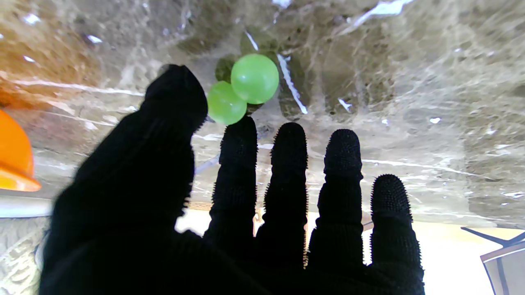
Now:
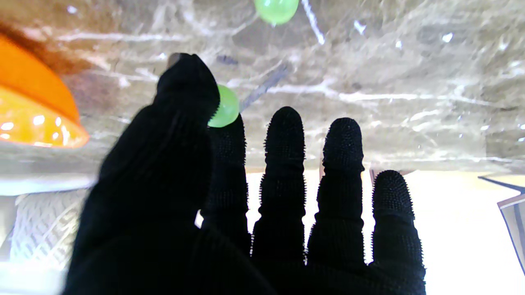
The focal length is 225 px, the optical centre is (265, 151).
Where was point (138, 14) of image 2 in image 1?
[103, 71]
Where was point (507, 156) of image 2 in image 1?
[490, 215]
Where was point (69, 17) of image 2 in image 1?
[26, 65]
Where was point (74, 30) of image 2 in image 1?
[32, 77]
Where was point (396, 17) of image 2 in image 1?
[383, 100]
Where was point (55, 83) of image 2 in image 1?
[3, 131]
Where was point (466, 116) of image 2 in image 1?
[451, 182]
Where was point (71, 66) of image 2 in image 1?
[30, 107]
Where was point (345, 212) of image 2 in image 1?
on the gripper
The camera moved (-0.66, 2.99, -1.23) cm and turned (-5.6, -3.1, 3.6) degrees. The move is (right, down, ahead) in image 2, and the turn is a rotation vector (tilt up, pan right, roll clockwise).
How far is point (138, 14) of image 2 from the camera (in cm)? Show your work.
Match in image 1: (103, 71)
Lens distortion: small
Corrected for the turn = (103, 71) rotated by (5.6, 3.1, -3.6) degrees = (110, 59)
Parallax in y = 59 - 14 = 45 px
Pixels from centre = 59 - 151 = -92 px
Depth = (focal length * move down - pixels from centre * move ahead) / parallax = (225 * 2.99 - (-92) * (-1.23)) / 45 = (672.75 - 113.16) / 45 = 559.59 / 45 = 12.4 cm
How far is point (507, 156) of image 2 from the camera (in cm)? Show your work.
Match in image 1: (490, 215)
Lens distortion: too large to triangulate
Depth by eye: about 27.8 cm
